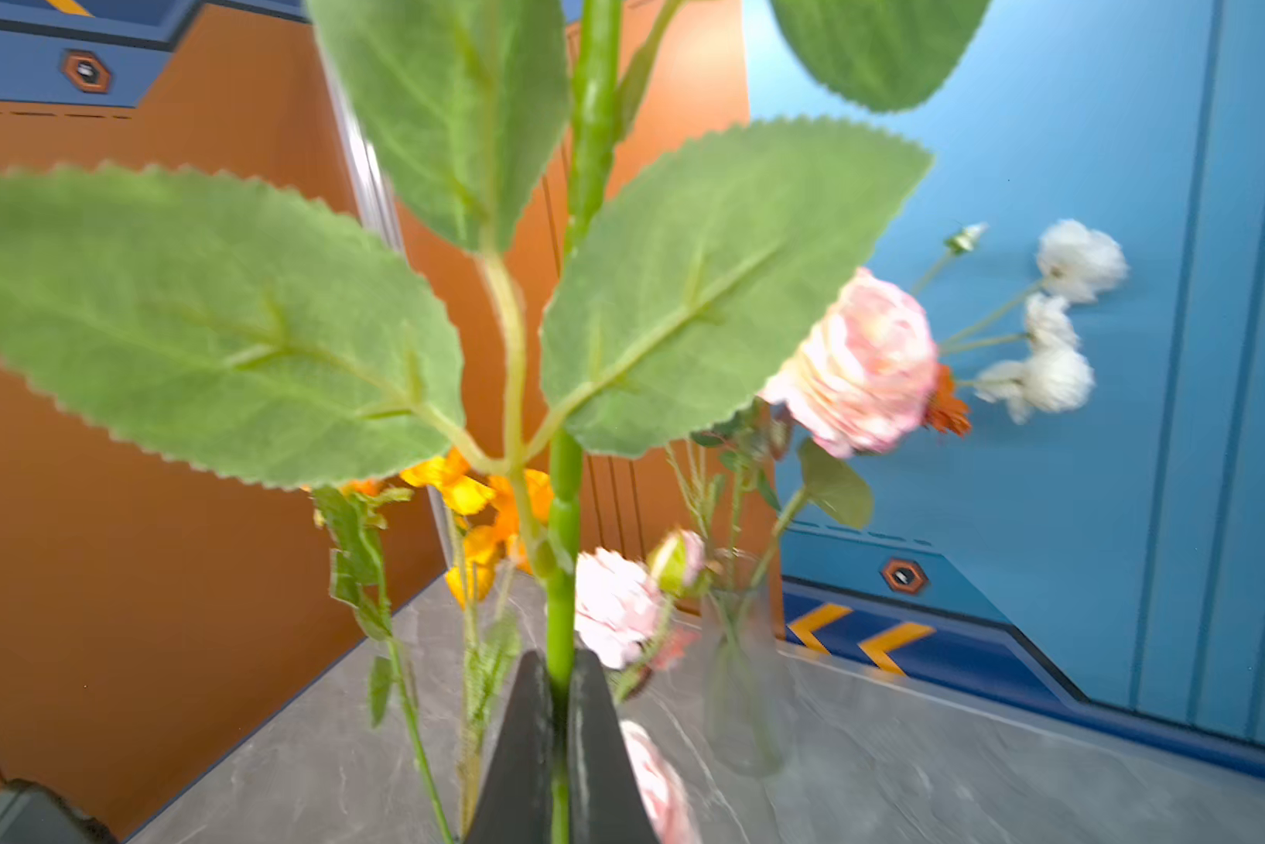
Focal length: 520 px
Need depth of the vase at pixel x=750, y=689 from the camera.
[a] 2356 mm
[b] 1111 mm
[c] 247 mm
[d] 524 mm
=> d
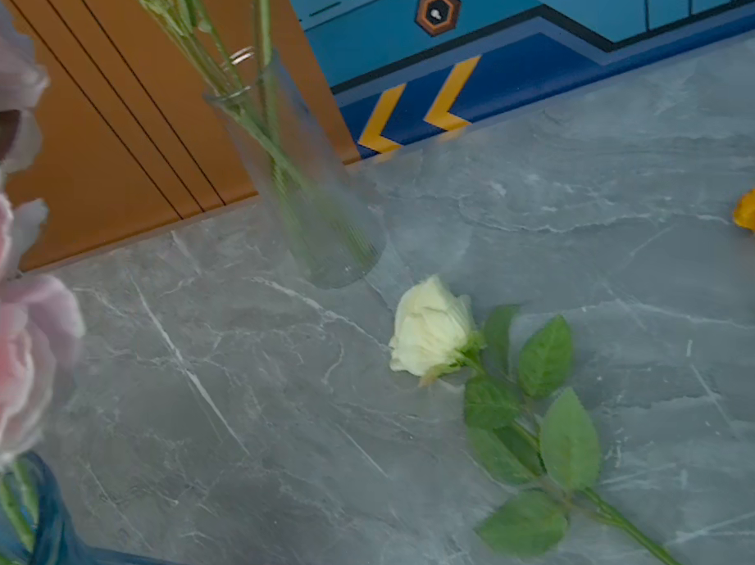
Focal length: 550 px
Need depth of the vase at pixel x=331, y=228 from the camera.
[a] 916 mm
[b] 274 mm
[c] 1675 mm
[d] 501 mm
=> d
